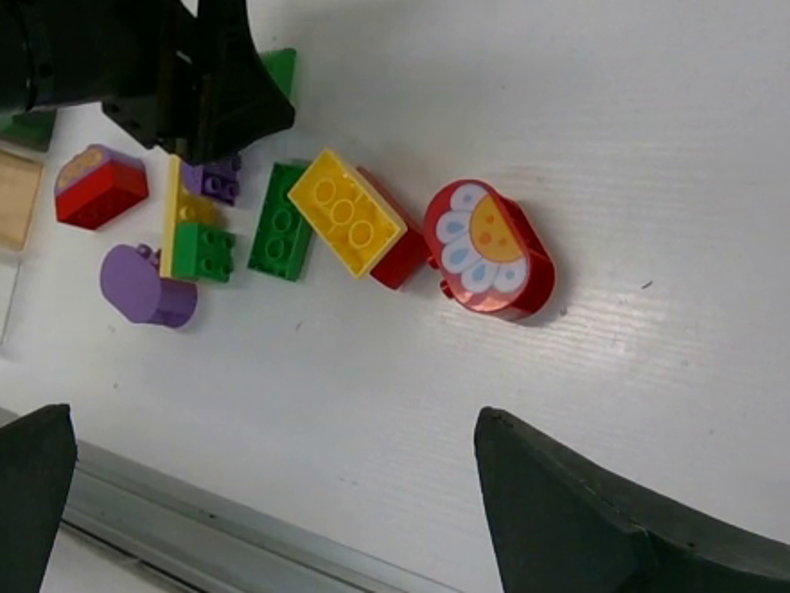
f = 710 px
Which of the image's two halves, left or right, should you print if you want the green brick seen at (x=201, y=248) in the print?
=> left
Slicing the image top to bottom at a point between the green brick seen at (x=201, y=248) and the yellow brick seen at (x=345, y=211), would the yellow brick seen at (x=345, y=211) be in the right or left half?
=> right
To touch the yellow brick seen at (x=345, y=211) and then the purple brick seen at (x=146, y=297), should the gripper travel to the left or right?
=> left
